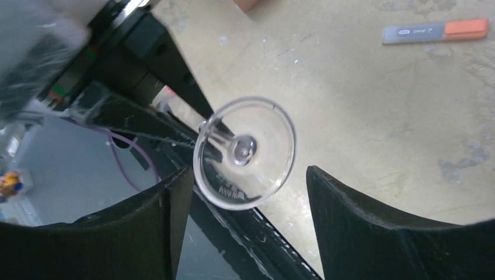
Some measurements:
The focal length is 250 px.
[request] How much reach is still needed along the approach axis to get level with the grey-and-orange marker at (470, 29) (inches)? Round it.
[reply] 9 inches
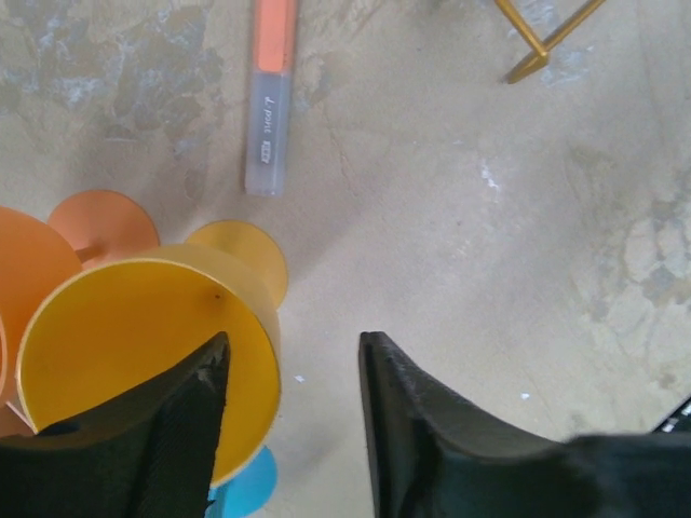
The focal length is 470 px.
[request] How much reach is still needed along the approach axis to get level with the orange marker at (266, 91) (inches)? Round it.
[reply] 7 inches
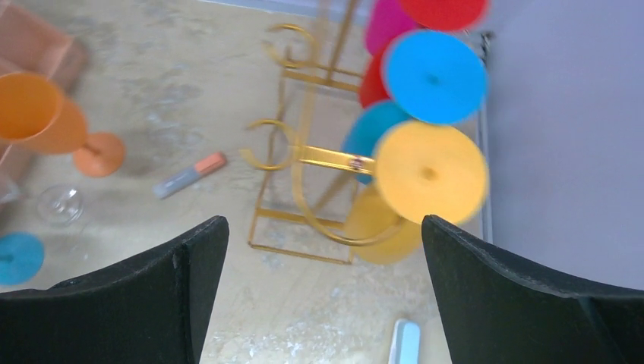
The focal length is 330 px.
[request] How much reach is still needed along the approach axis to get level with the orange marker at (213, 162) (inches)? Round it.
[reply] 11 inches
